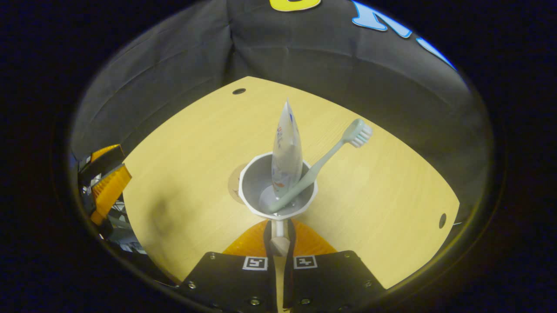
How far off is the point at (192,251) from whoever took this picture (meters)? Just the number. 0.174
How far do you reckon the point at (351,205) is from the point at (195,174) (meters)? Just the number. 0.328
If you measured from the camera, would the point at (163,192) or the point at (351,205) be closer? point at (351,205)
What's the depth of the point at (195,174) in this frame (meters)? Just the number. 0.272
